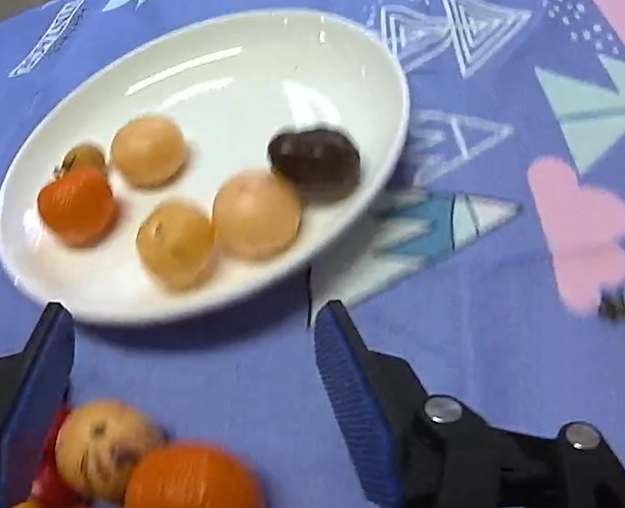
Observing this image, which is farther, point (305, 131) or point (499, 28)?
point (499, 28)

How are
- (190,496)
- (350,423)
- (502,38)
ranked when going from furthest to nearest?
(502,38) → (190,496) → (350,423)

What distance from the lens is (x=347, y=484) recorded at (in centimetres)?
17.4

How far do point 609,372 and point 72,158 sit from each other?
311mm

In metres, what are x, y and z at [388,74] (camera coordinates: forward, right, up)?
(0.266, 0.045, 0.097)

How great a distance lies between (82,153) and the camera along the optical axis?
0.941ft

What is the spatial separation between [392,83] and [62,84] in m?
0.327

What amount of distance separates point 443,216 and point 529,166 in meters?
0.056

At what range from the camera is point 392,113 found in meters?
0.249

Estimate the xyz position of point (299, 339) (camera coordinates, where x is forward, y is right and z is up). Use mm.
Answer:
(216, -5, -37)

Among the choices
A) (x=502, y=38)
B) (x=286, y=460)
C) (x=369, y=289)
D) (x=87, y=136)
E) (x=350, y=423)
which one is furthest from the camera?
(x=87, y=136)

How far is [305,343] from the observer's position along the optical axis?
215 millimetres

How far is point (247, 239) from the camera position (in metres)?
0.223

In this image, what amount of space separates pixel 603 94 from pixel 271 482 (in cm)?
26.7

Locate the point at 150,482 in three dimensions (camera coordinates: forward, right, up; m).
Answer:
(0.147, -0.048, -0.076)

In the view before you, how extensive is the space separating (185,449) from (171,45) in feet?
0.995

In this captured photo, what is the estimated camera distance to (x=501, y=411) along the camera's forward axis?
0.577 ft

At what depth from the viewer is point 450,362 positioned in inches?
7.61

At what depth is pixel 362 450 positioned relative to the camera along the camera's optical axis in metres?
0.088

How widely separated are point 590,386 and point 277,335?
135 millimetres

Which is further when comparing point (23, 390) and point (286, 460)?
point (286, 460)

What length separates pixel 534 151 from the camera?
0.246 m

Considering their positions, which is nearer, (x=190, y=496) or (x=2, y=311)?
(x=190, y=496)
